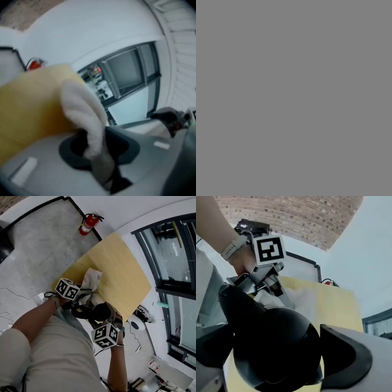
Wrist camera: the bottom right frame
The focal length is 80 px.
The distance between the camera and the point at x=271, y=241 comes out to 15.1 centimeters.
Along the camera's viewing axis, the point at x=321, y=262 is 150.8 centimeters out.
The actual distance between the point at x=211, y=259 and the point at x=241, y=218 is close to 86.7 centimeters.
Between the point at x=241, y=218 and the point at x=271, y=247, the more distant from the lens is the point at x=241, y=218.
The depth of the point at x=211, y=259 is 91.7 centimeters.
